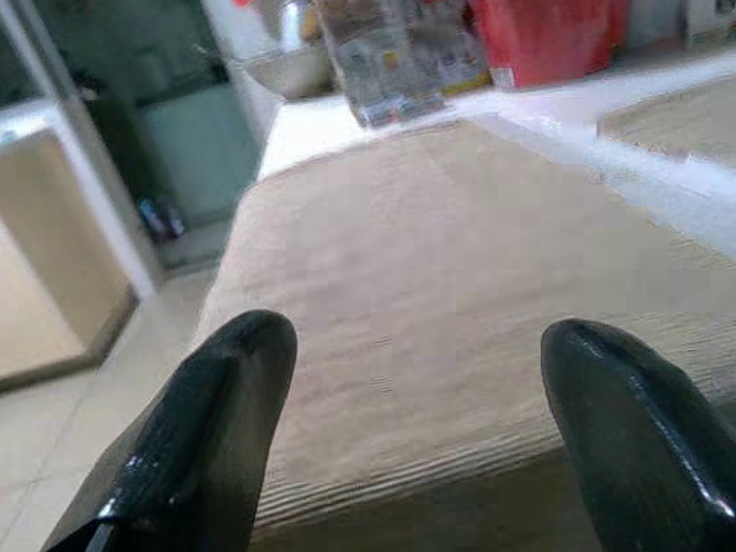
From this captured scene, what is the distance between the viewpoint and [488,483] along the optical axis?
0.121 meters

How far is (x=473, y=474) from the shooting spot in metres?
0.120

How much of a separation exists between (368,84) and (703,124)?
1.006ft

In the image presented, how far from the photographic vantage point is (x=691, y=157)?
0.732 feet

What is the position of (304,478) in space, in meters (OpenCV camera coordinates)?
(-0.014, 0.046, 0.121)

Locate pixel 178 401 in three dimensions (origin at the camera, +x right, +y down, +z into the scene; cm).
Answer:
(-2.4, 1.6, 6.9)

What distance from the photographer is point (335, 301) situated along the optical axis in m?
0.191

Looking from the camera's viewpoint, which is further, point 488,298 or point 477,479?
point 488,298

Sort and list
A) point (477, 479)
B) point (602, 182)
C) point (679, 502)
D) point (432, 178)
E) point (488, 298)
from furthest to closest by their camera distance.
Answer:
point (432, 178), point (602, 182), point (488, 298), point (477, 479), point (679, 502)

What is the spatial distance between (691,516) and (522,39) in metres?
0.416

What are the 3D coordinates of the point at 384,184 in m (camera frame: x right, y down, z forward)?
(0.009, -0.051, 0.302)

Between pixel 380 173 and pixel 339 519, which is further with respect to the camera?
pixel 380 173

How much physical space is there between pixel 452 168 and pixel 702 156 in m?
0.119

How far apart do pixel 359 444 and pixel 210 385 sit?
6.2cm

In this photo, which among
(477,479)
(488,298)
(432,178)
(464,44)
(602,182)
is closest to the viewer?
(477,479)

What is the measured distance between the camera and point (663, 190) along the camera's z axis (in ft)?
0.661

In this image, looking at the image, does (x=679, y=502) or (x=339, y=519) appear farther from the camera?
(x=339, y=519)

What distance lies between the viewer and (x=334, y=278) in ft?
0.682

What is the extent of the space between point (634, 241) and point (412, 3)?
36.3 centimetres

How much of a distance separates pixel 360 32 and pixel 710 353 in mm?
432

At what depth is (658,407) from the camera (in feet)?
0.218

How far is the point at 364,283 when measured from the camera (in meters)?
0.196

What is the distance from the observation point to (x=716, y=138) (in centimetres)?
23.4
